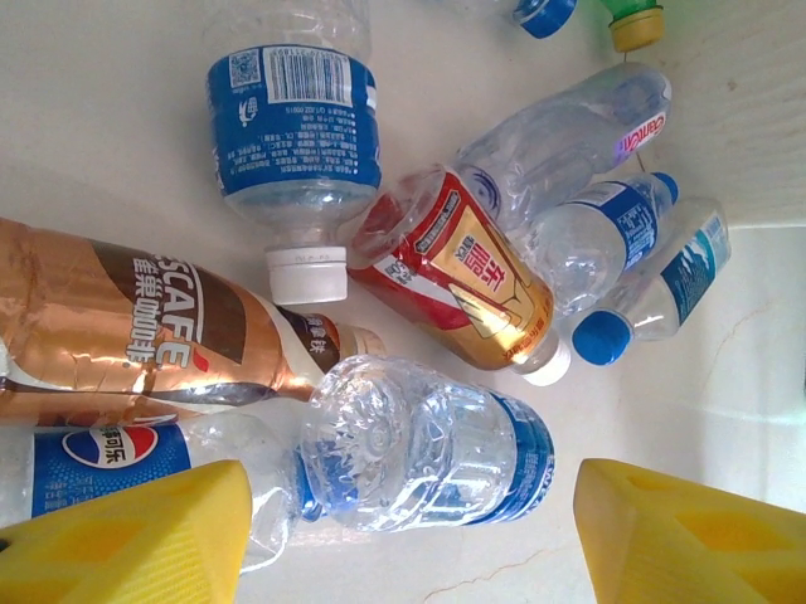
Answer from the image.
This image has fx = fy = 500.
The gripper tips — how far from the blue label seen at (x=533, y=461)? Use centimeters.
14.2

